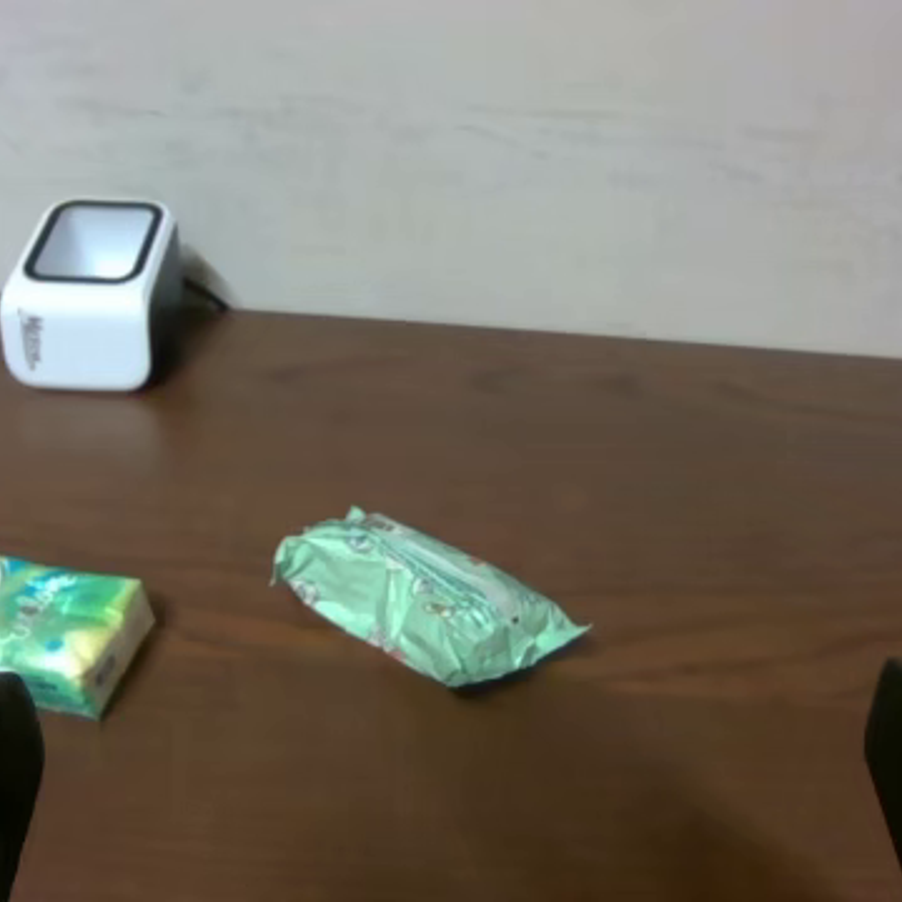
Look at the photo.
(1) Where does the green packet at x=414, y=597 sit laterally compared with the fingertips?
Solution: left by 10 mm
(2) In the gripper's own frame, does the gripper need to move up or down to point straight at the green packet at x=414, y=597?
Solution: down
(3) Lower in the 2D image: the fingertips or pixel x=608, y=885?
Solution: pixel x=608, y=885
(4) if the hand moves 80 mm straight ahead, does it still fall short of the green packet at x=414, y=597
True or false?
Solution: true
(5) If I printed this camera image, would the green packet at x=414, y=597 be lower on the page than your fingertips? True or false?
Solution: false
